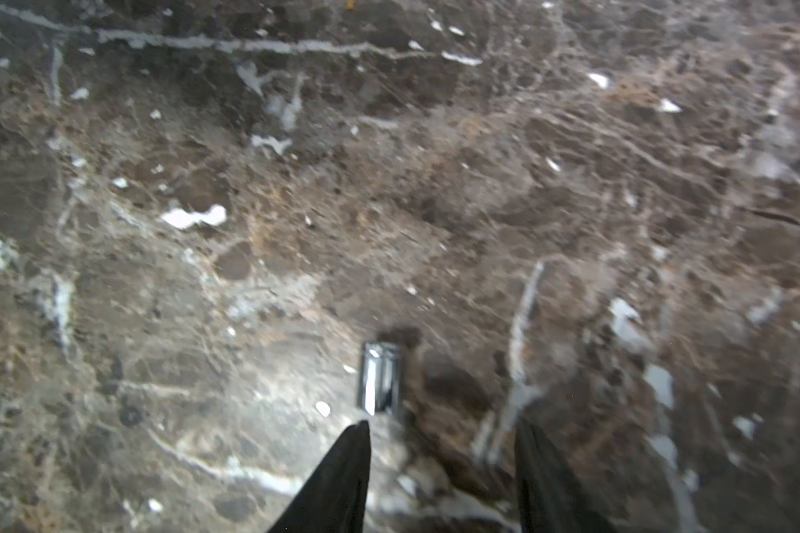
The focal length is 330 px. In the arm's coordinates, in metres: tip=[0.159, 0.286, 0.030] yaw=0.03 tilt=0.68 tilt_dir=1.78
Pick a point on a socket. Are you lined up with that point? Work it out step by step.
Socket: at (380, 378)
Where the gripper would land, going straight down: (448, 415)
Offset right in the image ≈ -0.022 m
Offset up in the image ≈ 0.014 m
Image right, in the arm's axes = (cos(yaw), sin(yaw)) = (cos(0.03), sin(0.03)) = (1.000, 0.030)
Image up, in the arm's axes = (-sin(yaw), cos(yaw)) = (-0.030, 1.000)
Move = offset right × image right + offset up × image up = -0.022 × (1.000, 0.030) + 0.014 × (-0.030, 1.000) = (-0.022, 0.013) m
Goal = tip + move = (0.159, 0.286) + (-0.022, 0.013) = (0.137, 0.299) m
Distance to move = √((-0.022)² + 0.013²) = 0.026 m
Lined up (within 0.02 m)? 0.026 ≥ 0.02, so no
